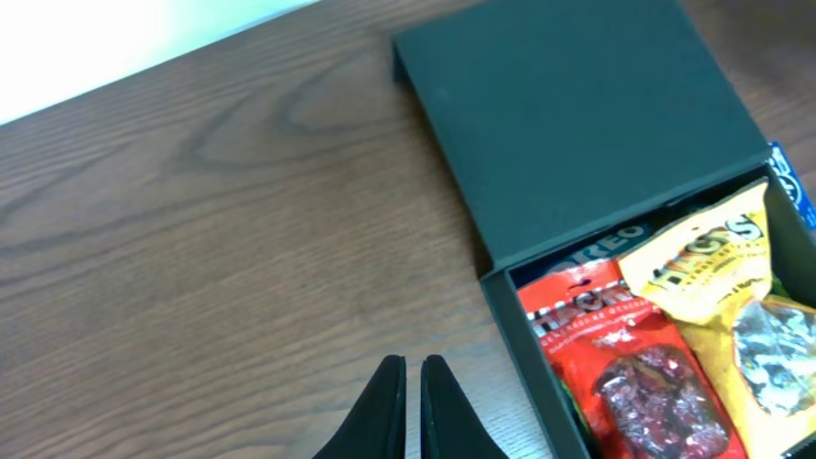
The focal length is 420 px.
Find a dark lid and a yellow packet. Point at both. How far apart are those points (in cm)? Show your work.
Dark lid: pixel (588, 115), depth ≈ 27.5 cm
Yellow packet: pixel (698, 269), depth ≈ 26.4 cm
Offset in the image plane ≈ 12.2 cm
Depth offset = 27.5 - 26.4 = 1.1 cm
Distance = √(offset in the image plane² + depth offset²) = √(12.2² + 1.1²) = 12.2 cm
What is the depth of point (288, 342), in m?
0.328
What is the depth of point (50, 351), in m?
0.328
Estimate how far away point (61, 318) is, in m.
0.333
